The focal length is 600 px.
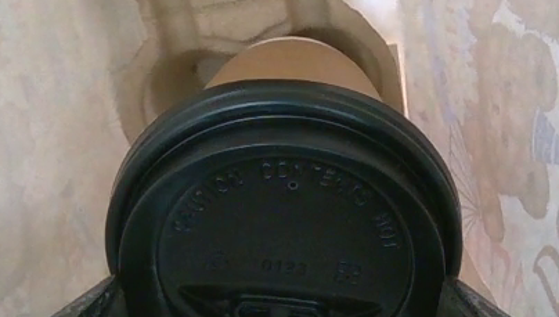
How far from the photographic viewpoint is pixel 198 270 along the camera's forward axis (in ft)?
0.45

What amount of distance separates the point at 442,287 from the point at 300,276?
0.107 ft

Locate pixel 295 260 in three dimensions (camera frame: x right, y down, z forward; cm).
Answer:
(0.4, 2.3, 13.5)

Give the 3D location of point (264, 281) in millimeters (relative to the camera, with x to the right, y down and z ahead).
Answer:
(-3, 29, 138)

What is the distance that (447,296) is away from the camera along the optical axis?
130 millimetres

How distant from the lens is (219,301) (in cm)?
14.1

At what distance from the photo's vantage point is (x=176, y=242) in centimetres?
13.4

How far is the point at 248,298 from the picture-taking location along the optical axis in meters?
0.14

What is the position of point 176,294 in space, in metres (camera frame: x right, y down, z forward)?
(-0.024, 0.032, 0.140)

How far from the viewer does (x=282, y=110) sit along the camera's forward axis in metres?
0.12

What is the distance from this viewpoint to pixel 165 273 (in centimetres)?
13.7

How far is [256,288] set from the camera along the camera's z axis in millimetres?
139

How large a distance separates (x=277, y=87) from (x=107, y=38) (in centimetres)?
13.8

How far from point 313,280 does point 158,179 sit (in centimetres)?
4.2

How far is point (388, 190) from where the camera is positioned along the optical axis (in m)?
0.13
